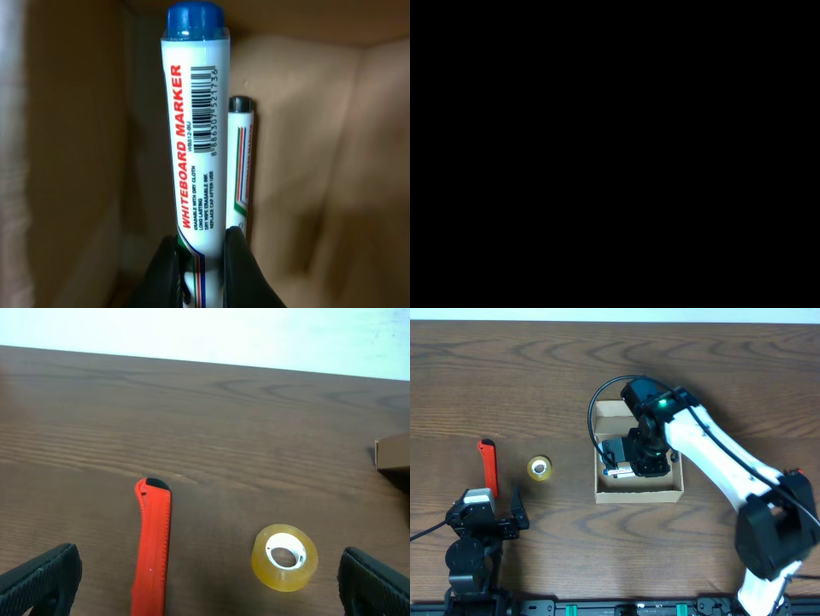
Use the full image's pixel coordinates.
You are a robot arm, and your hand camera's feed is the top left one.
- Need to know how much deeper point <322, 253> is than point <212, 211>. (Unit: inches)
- Roughly 4.6 inches.
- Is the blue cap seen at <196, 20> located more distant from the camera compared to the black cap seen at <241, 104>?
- No.
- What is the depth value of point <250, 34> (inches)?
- That's 6.3 inches.
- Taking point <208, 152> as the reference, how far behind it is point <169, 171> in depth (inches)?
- Just about 4.5 inches.
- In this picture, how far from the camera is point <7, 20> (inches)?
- Roughly 6.5 inches from the viewpoint.
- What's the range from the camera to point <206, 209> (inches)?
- It's about 2.8 inches away.
